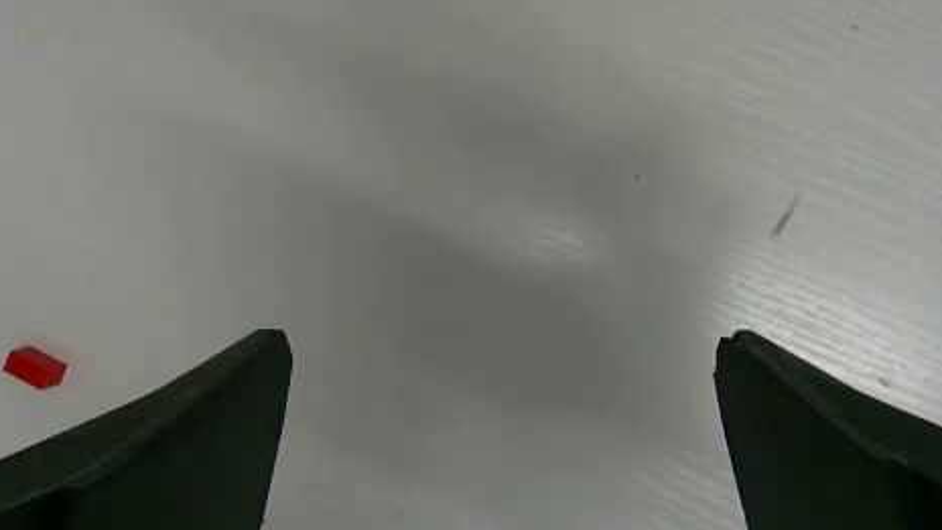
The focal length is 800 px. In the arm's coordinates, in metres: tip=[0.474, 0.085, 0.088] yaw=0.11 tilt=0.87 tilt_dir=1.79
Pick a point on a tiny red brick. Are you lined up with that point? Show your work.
Tiny red brick: pixel (29, 364)
Spot straight below the gripper: (549, 305)
Gap right in the image ≈ -0.176 m
Gap up in the image ≈ -0.020 m
Image right, in the arm's axes = (cos(yaw), sin(yaw)) = (cos(0.11), sin(0.11)) = (0.994, 0.110)
Image up, in the arm's axes = (-sin(yaw), cos(yaw)) = (-0.110, 0.994)
Move = gap right × image right + gap up × image up = -0.176 × (0.994, 0.110) + (-0.020) × (-0.110, 0.994) = (-0.173, -0.039) m
Goal = tip + move = (0.474, 0.085) + (-0.173, -0.039) = (0.301, 0.046) m
Distance to move = √((-0.173)² + (-0.039)²) = 0.177 m
Lined up (within 0.02 m)? 0.177 ≥ 0.02, so no
